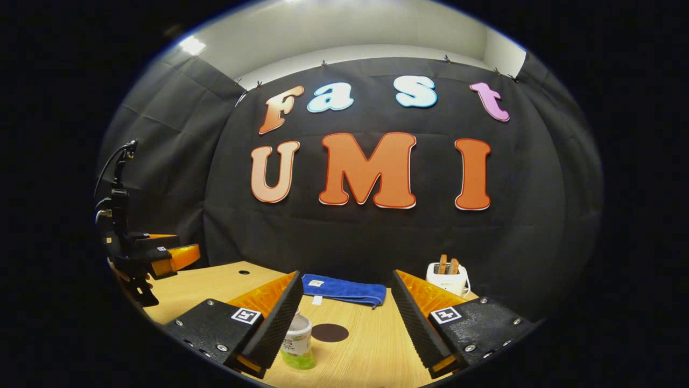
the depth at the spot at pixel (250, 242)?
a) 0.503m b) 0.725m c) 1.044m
b)
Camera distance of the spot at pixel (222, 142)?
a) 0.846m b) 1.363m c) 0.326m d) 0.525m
a)
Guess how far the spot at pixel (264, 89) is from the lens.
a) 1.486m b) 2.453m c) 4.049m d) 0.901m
d)
